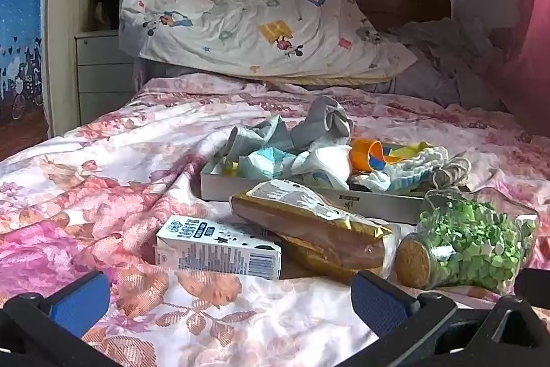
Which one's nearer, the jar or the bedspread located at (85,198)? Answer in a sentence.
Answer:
When the jar and the bedspread located at (85,198) are compared by distance to the camera, the closer is the jar.
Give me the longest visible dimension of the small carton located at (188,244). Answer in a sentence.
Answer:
Along its longest axis, the small carton located at (188,244) measures 0.106 m.
